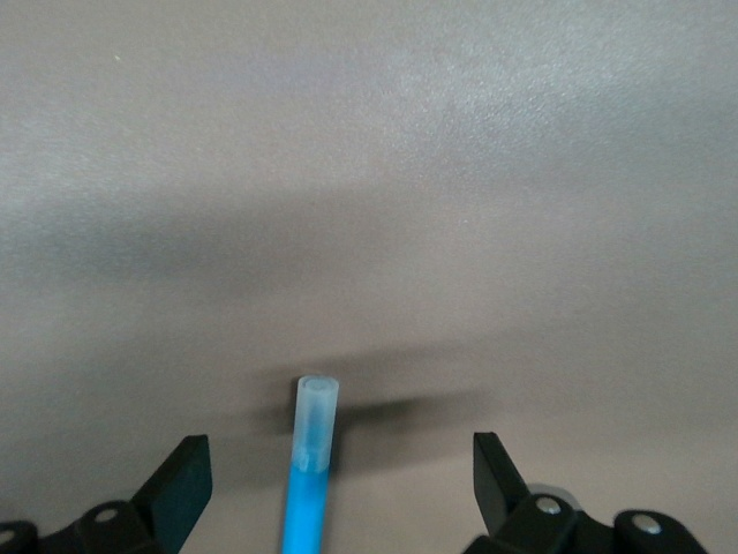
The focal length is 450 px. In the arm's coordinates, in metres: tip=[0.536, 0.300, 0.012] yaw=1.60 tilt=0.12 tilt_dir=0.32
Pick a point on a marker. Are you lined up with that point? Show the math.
Marker: at (313, 473)
Spot straight below the gripper: (342, 420)
Gap right in the picture ≈ -0.011 m
Gap up in the picture ≈ -0.017 m
Picture right, in the arm's axes = (cos(yaw), sin(yaw)) = (cos(1.60), sin(1.60)) = (-0.029, 1.000)
Picture up, in the arm's axes = (-sin(yaw), cos(yaw)) = (-1.000, -0.029)
Move = gap right * picture right + gap up * picture up = -0.011 * (-0.029, 1.000) + (-0.017) * (-1.000, -0.029) = (0.017, -0.011) m
Goal = tip + move = (0.536, 0.300) + (0.017, -0.011) = (0.553, 0.289) m
Distance to move = sqrt(0.017^2 + (-0.011)^2) = 0.02025 m
Lined up (within 0.02 m)? 0.02025 >= 0.02, so no
